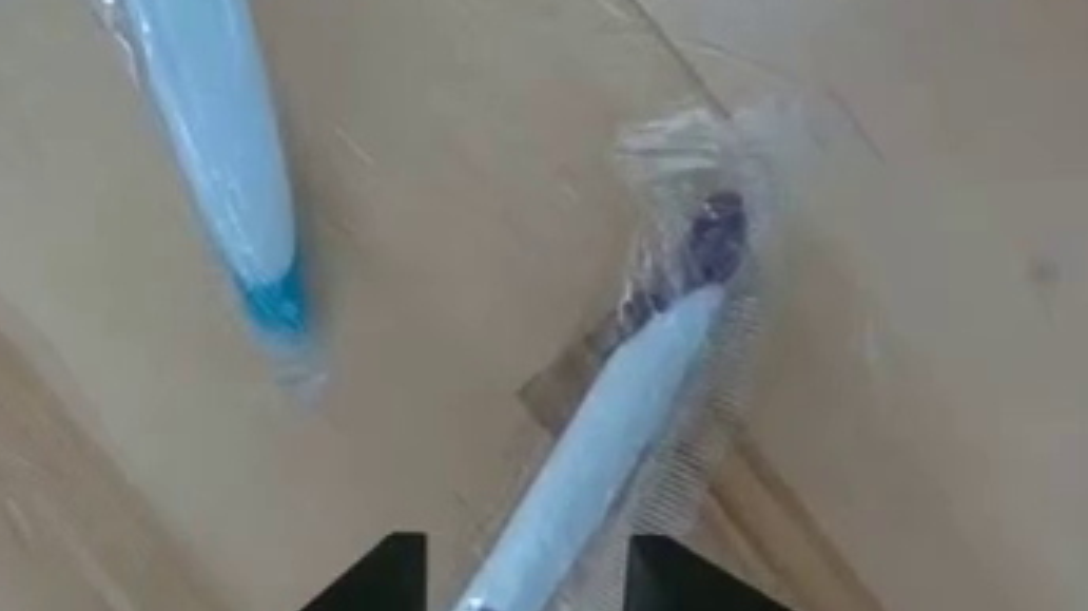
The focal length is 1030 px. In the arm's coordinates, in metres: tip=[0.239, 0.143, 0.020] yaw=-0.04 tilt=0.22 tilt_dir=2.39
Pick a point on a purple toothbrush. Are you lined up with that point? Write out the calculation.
Purple toothbrush: at (596, 470)
Going straight down, the gripper lands at: (547, 485)
Error right in the image ≈ 0.006 m
Error up in the image ≈ 0.002 m
Image right, in the arm's axes = (cos(yaw), sin(yaw)) = (cos(-0.04), sin(-0.04)) = (0.999, -0.040)
Image up, in the arm's axes = (-sin(yaw), cos(yaw)) = (0.040, 0.999)
Move = error right * image right + error up * image up = 0.006 * (0.999, -0.040) + 0.002 * (0.040, 0.999) = (0.006, 0.002) m
New position = tip + move = (0.239, 0.143) + (0.006, 0.002) = (0.245, 0.145) m
Distance to move = sqrt(0.006^2 + 0.002^2) = 0.006 m
Lined up (within 0.02 m)? 0.006 < 0.02, so yes
